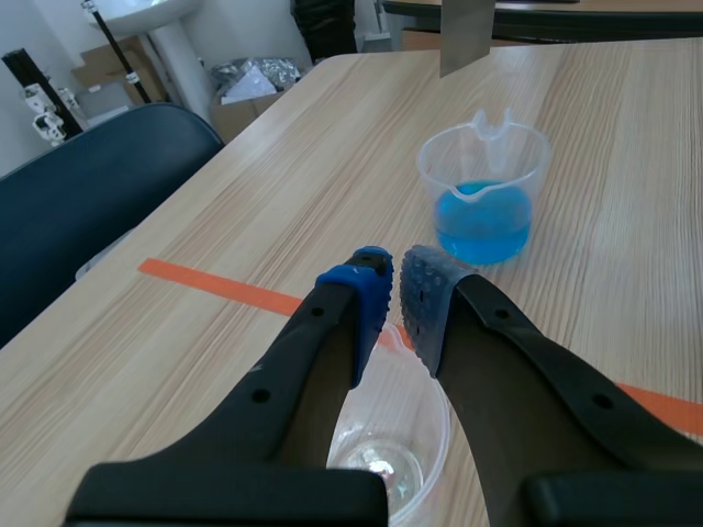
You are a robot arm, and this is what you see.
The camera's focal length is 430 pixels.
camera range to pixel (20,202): 51 centimetres
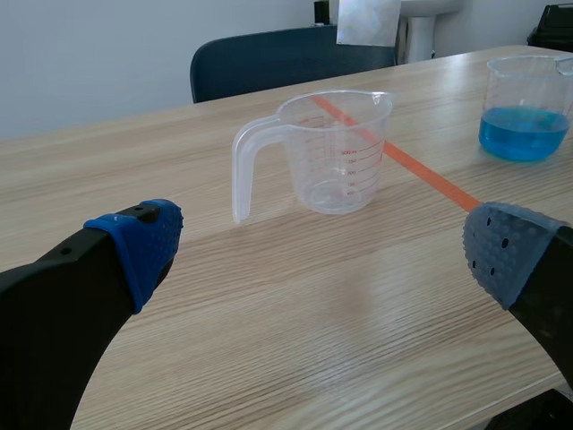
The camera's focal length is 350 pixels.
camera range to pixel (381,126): 27 centimetres
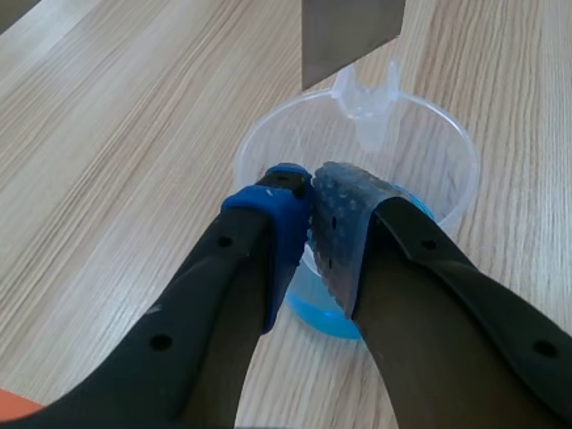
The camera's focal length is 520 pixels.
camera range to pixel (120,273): 29 centimetres
